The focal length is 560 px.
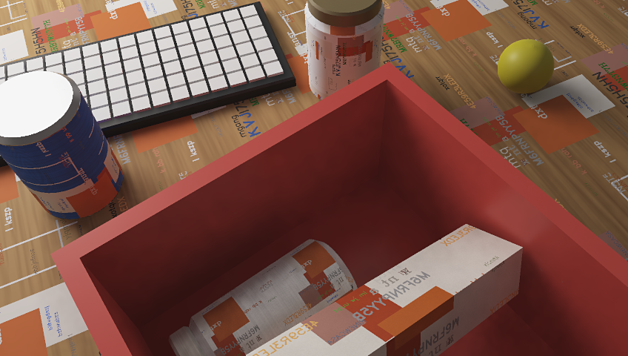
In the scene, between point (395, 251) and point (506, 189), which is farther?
point (395, 251)

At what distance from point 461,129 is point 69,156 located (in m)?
0.288

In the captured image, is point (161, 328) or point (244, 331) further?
point (161, 328)

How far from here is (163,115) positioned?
533 millimetres

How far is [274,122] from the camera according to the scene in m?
0.538

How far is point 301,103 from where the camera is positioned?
0.551 m

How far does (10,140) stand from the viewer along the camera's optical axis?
39.4 centimetres

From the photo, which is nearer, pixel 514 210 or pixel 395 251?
pixel 514 210

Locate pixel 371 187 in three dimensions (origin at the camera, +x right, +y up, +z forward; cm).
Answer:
(5.0, -0.8, 48.7)

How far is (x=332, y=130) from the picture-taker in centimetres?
39.9

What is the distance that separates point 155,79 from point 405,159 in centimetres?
26.9

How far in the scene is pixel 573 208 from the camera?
47.1cm

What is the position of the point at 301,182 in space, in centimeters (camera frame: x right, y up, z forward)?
(-0.9, -0.3, 42.2)

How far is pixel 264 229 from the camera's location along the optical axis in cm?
43.6

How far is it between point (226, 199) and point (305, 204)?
90 mm

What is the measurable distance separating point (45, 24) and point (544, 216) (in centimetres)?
57.2

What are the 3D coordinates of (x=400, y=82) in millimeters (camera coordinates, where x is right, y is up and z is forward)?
(61, 68, 396)

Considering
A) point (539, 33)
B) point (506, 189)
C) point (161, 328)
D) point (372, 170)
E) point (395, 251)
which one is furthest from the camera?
point (539, 33)

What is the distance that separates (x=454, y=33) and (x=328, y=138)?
0.274m

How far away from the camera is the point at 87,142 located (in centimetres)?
43.2

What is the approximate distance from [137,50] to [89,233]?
303 mm

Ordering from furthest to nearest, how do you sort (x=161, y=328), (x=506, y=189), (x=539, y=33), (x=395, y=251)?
(x=539, y=33) > (x=395, y=251) > (x=161, y=328) > (x=506, y=189)

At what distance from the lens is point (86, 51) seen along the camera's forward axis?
58.1 centimetres
